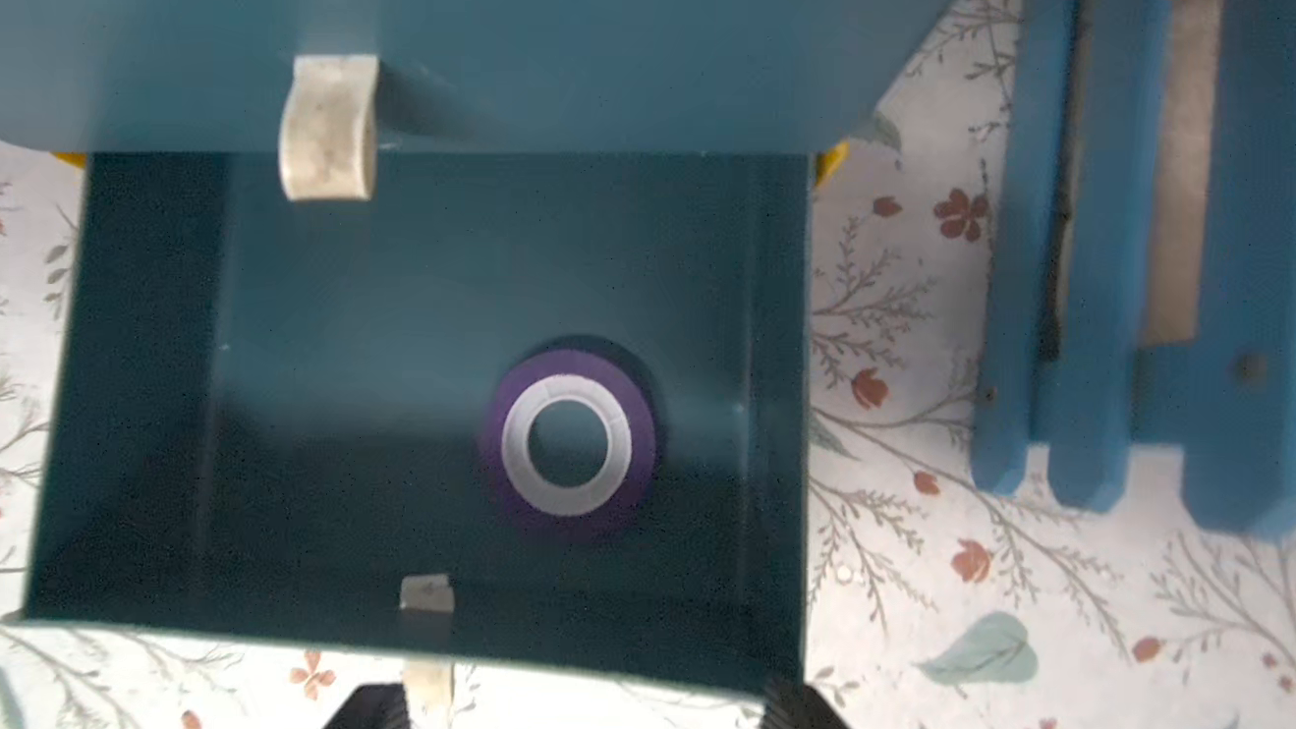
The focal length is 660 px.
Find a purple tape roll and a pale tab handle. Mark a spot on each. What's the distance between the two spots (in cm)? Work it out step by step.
Purple tape roll: pixel (561, 376), depth ≈ 20.7 cm
Pale tab handle: pixel (331, 94), depth ≈ 10.6 cm
Offset across the image ≈ 5.7 cm
Depth offset = 20.7 - 10.6 = 10.1 cm
Total distance = √(offset across the image² + depth offset²) = √(5.7² + 10.1²) = 11.6 cm
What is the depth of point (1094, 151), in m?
0.166
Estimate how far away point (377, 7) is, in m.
0.097
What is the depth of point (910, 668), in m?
0.199
